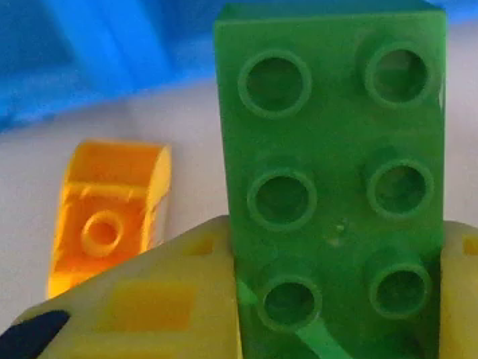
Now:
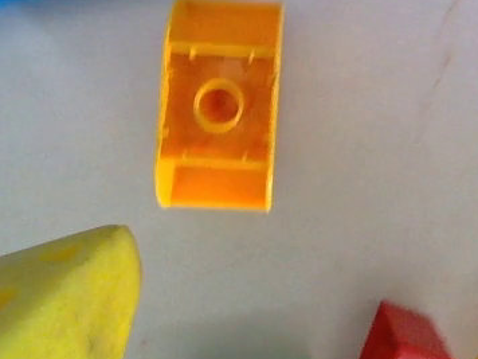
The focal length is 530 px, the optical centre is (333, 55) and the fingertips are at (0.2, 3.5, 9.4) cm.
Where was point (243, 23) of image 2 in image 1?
[126, 167]
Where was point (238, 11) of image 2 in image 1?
[123, 157]
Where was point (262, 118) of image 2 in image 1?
[135, 242]
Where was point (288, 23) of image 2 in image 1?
[181, 155]
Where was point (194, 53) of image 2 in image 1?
[85, 192]
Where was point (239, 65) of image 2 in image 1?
[120, 200]
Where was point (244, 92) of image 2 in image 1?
[123, 221]
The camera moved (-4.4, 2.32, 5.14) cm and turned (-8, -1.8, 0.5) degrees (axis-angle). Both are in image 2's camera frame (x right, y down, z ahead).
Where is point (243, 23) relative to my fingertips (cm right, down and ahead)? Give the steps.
In image 1: (126, 167)
Lens distortion: small
Corrected for the turn = (126, 167) rotated by (8, 1.8, -0.5) degrees = (149, 92)
Parallax in x = 149 - 243 = -94 px
Pixels from centre = 149 - 333 = -184 px
Depth = (focal length * move right - pixels from centre * move ahead) / parallax = (530 * (-4.4) - (-184) * 5.14) / (-94) = (-2332 - (-945.76)) / (-94) = -1386.24 / (-94) = 14.7 cm
Right of the camera = (x - centre x) * depth / focal length = (243 - 333) * 14.7 / 530 = -2.5 cm
Down from the camera = (y - centre y) * depth / focal length = (23 - 55) * 14.7 / 530 = -0.9 cm
Offset = (right, down, depth) - fingertips = (-2.5, -0.9, 14.7) - (0.2, 3.5, 9.4) = (-2.7, -4.4, 5.3) cm
Between the fingers? no
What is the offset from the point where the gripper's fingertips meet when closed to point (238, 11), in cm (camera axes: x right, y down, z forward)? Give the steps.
In image 1: (123, 157)
Lens distortion: small
Corrected for the turn = (123, 157) rotated by (8, 1.8, -0.5) degrees = (146, 83)
Parallax in x = 146 - 238 = -92 px
Pixels from centre = 146 - 333 = -187 px
Depth = (focal length * move right - pixels from centre * move ahead) / parallax = (530 * (-4.4) - (-187) * 5.14) / (-92) = (-2332 - (-961.18)) / (-92) = -1370.82 / (-92) = 14.9 cm
Right of the camera = (x - centre x) * depth / focal length = (238 - 333) * 14.9 / 530 = -2.7 cm
Down from the camera = (y - centre y) * depth / focal length = (11 - 55) * 14.9 / 530 = -1.2 cm
Offset = (right, down, depth) - fingertips = (-2.7, -1.2, 14.9) - (0.2, 3.5, 9.4) = (-2.9, -4.7, 5.5) cm
Between the fingers? no
